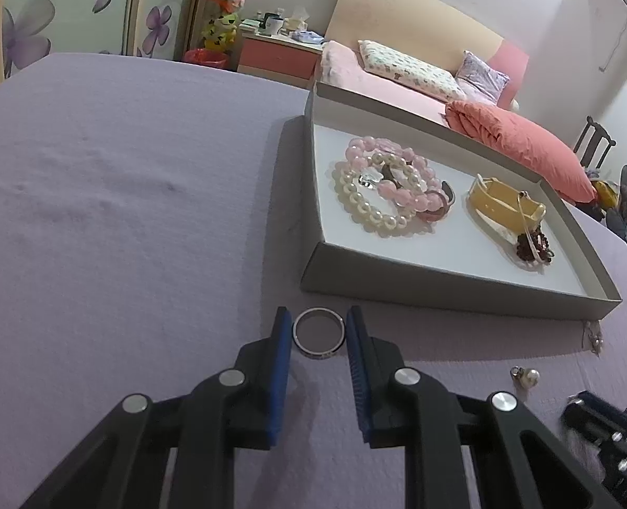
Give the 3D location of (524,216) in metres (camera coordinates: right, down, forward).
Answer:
(0.185, -0.032, 0.236)

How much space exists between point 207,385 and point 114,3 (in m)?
1.315

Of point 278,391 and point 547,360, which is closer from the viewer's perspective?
point 278,391

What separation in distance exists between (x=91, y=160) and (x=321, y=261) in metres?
0.159

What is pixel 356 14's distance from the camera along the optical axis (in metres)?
1.513

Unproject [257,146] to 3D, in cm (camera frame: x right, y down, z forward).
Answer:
(-4.1, -7.8, 22.1)

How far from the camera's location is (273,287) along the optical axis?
14.9 centimetres

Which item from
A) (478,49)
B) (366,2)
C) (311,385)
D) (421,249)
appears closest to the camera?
(311,385)

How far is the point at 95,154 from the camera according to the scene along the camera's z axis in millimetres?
167

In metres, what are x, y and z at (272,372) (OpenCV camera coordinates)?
(-0.010, 0.030, 0.078)

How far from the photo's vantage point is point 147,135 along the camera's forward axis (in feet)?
0.635

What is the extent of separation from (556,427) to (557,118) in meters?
2.926

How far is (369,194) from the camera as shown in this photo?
21.6cm

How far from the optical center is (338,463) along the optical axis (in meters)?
0.104

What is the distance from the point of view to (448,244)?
0.703 ft

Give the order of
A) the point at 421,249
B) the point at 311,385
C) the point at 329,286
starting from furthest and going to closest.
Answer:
the point at 421,249
the point at 329,286
the point at 311,385

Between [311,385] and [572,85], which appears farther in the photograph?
[572,85]

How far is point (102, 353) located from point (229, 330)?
5.5 centimetres

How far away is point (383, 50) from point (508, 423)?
1957 mm

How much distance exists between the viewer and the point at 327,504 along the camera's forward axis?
0.303 feet

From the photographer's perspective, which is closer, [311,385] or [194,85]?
[311,385]

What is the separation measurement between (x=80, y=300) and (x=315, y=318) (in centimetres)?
10.2

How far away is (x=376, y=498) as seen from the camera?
9.7 cm
